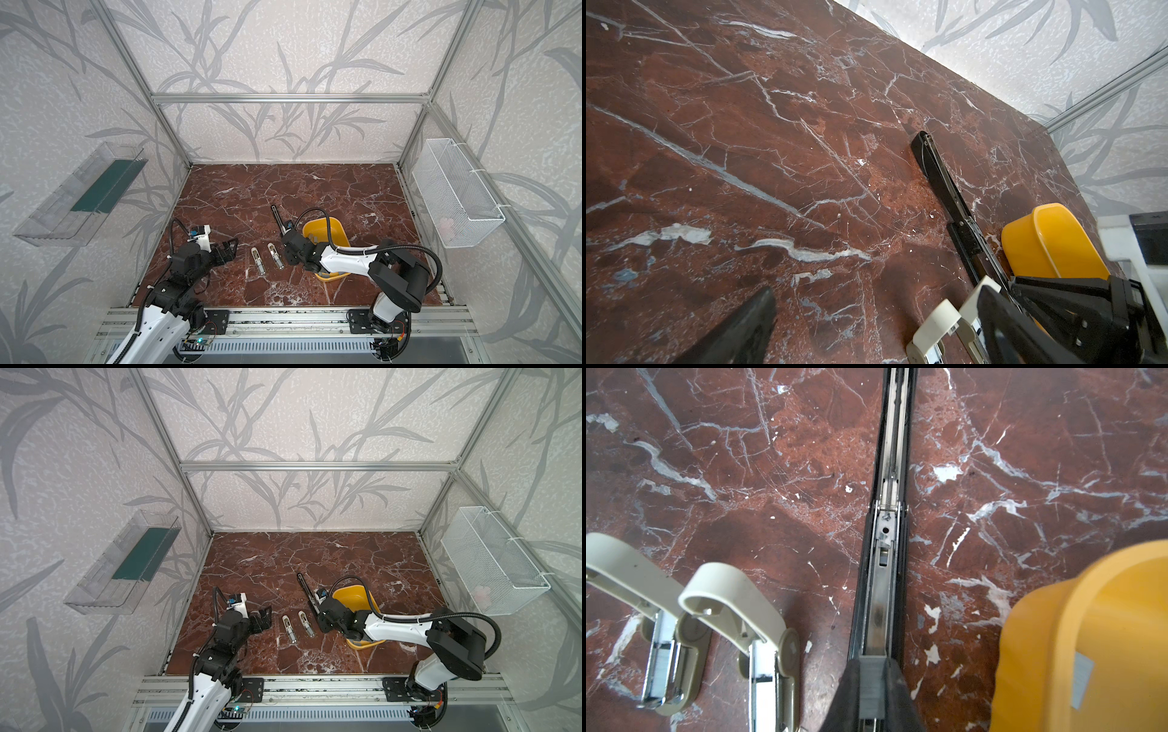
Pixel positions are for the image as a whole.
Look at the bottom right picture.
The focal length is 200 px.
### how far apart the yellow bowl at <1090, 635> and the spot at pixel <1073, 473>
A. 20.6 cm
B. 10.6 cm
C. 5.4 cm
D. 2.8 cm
B. 10.6 cm

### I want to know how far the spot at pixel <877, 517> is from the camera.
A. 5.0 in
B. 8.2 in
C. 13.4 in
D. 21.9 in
A. 5.0 in

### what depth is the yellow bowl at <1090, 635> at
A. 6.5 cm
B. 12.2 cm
B. 12.2 cm

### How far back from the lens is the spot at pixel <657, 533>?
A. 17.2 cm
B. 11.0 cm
A. 17.2 cm

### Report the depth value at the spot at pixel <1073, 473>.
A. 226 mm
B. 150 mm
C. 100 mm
B. 150 mm

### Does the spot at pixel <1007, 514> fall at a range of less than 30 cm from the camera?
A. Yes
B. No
A. Yes

